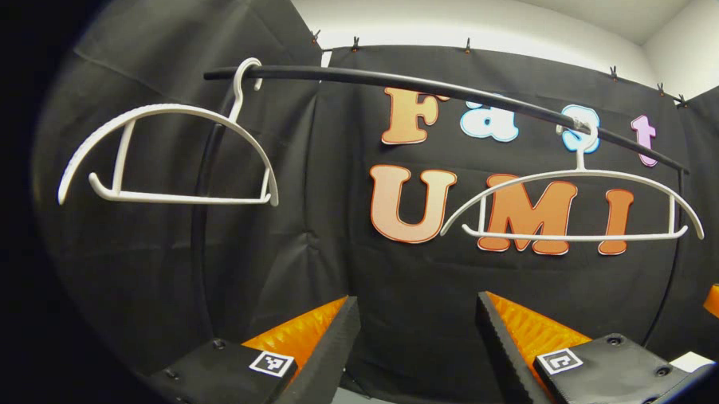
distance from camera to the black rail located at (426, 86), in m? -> 0.257
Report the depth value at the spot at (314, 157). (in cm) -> 108.0
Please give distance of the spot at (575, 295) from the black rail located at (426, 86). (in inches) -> 39.3
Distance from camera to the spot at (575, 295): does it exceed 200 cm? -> No
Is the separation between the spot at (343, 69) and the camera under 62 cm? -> Yes
